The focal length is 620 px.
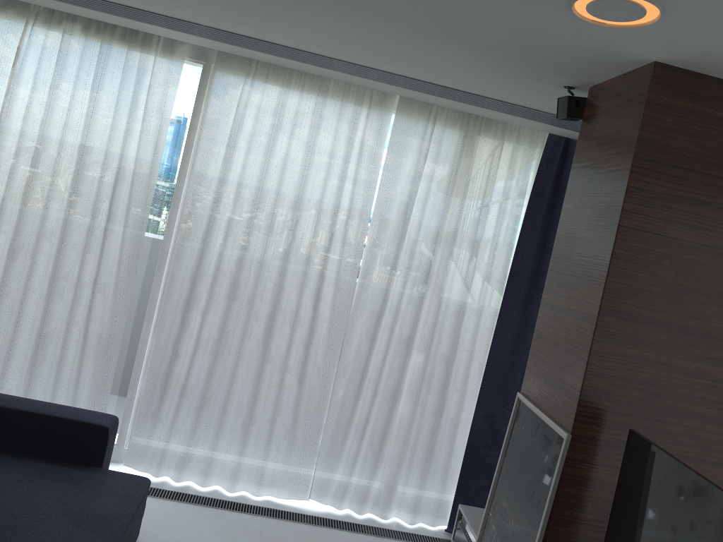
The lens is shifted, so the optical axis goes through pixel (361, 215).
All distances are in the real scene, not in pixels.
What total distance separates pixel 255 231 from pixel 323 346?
81 centimetres

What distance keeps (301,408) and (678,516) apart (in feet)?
7.75

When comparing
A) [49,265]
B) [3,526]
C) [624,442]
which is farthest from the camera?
[49,265]

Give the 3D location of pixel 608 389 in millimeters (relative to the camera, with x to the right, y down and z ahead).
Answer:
(869, 613, 2197)

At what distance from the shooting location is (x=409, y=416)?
3830mm

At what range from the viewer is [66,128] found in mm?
3649

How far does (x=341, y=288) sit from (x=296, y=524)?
4.47 ft

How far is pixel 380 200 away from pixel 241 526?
1985 millimetres

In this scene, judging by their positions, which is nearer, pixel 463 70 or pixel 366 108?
pixel 463 70

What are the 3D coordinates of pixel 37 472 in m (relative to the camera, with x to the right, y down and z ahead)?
(-1.48, 1.17, 2.84)

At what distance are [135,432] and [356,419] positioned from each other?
4.31 feet

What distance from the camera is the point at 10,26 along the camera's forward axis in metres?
3.62

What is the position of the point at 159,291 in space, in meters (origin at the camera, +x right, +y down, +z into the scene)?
(-1.23, 0.46, 3.80)

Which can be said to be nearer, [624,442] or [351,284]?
[624,442]

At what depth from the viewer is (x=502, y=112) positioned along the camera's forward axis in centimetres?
354

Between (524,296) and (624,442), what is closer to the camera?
(624,442)

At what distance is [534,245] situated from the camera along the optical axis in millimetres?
3900

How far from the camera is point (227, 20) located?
294 centimetres

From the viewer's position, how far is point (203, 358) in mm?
3751

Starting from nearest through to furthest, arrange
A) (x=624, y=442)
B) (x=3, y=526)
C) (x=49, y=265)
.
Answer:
(x=624, y=442)
(x=3, y=526)
(x=49, y=265)

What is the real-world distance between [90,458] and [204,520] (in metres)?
0.73

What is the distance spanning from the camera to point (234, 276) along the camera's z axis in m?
3.69

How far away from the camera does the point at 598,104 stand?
2.56 metres
